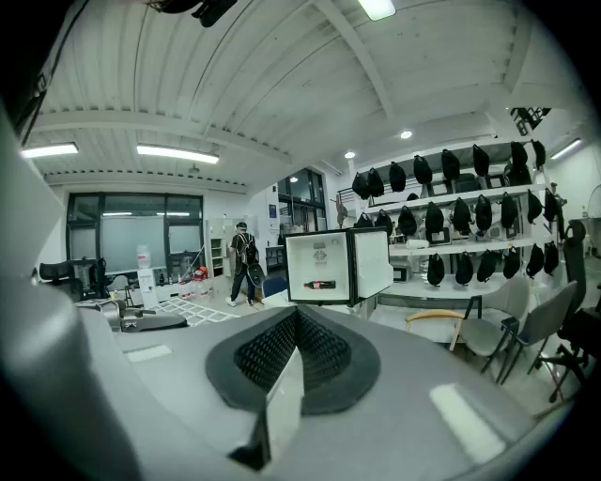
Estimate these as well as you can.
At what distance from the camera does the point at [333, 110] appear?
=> 171 cm
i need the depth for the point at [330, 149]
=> 255 cm
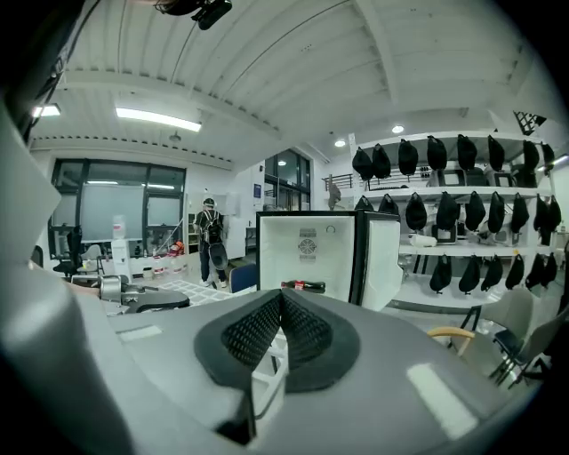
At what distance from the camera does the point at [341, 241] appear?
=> 74 cm
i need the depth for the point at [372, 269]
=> 50 cm
